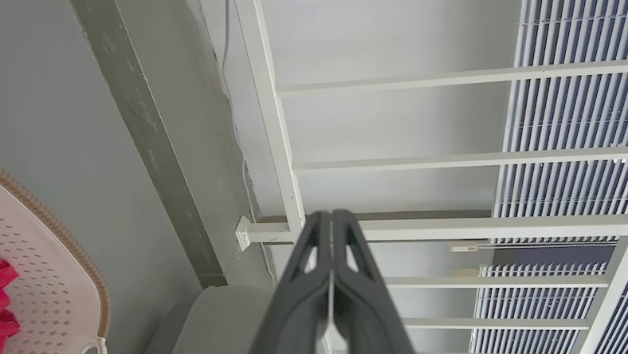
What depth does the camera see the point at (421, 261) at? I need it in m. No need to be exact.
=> The camera is 1.23 m from the point at (421, 261).
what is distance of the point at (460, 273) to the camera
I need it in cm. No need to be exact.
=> It's 109 cm away.
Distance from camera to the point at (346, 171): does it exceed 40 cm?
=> Yes
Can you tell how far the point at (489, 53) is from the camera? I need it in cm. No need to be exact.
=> It's roughly 96 cm from the lens.
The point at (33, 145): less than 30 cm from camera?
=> No
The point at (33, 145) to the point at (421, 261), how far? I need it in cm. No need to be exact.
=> That's roughly 106 cm.
